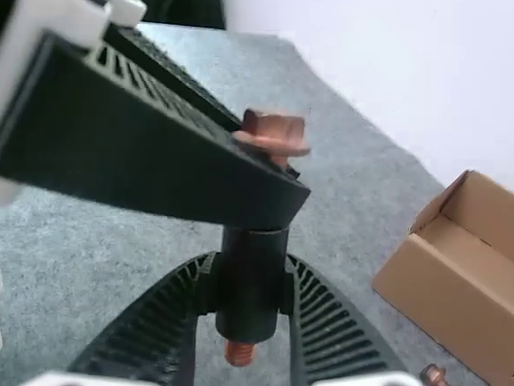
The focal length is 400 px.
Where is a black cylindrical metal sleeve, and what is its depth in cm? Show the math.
Position in the image: (250, 263)
Edges: (218, 281), (281, 287)
Apparent size = sqrt((281 - 218)**2 + (287 - 281)**2) = 63 px
Physical size ~ 1.9 cm
Depth = focal length * physical size / apparent size = 400 * 1.9 / 63 = 12.1 cm
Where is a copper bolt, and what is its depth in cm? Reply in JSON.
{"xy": [240, 354], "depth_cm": 13.0}
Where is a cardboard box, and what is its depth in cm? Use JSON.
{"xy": [461, 307], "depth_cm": 30.0}
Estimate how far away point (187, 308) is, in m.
0.100
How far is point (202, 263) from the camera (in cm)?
12.1
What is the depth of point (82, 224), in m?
0.305
